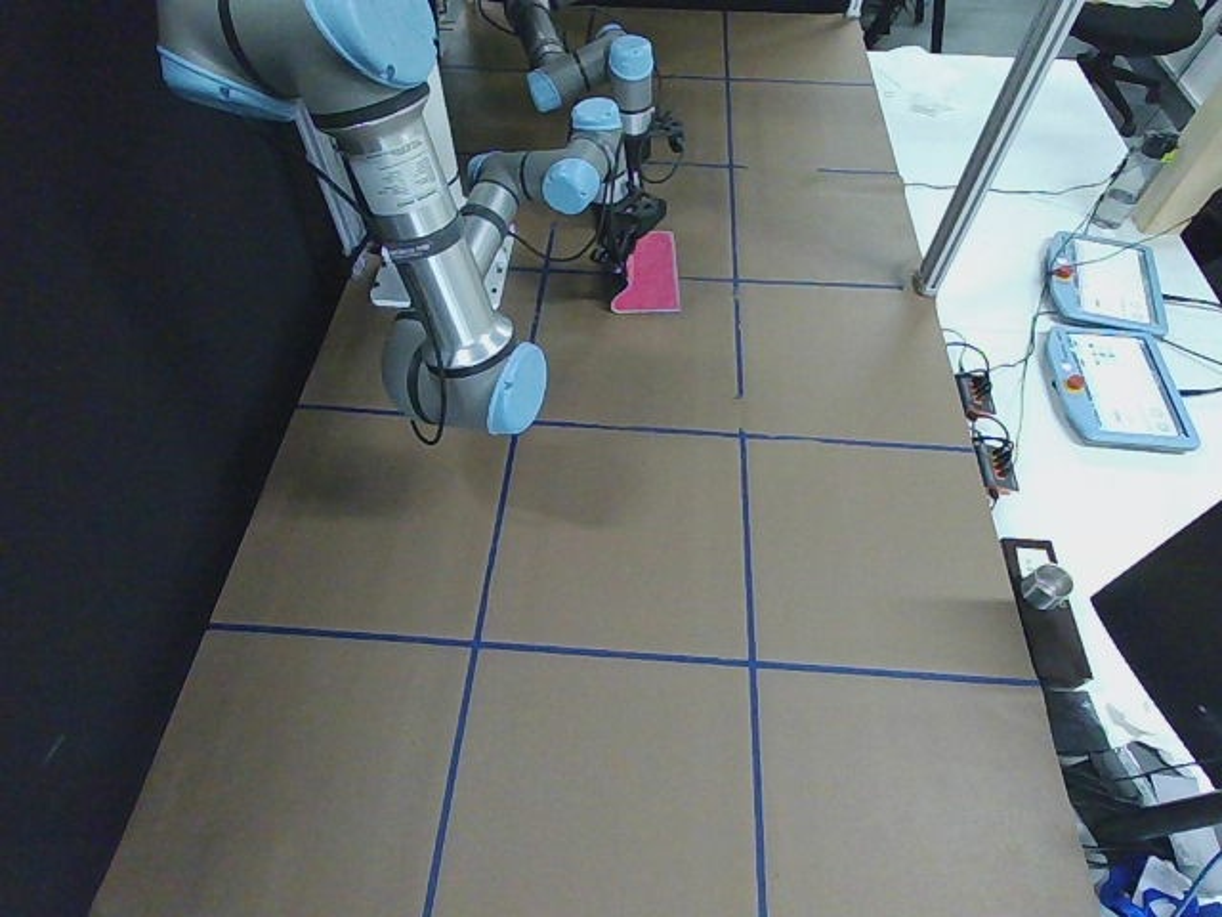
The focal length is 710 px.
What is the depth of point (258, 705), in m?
0.973
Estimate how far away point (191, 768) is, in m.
0.927
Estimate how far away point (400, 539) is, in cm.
111.9
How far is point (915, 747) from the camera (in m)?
0.941
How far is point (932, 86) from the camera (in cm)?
205.1
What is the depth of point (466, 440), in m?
1.227
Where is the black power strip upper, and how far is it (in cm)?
(974, 386), 137.7 cm
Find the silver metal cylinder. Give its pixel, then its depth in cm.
(1045, 587), 108.2 cm
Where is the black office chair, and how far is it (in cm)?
(1123, 71), 341.8 cm
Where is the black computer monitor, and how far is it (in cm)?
(1161, 614), 88.9 cm
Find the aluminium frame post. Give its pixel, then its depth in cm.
(976, 191), 123.1 cm
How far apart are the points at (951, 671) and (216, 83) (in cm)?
112.1
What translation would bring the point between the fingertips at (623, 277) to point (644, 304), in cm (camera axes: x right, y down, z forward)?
4.3, 3.8, 6.4
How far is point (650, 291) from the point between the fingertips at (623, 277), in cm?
10.6
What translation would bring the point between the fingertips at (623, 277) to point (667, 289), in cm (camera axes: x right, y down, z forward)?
9.2, 0.1, 9.5
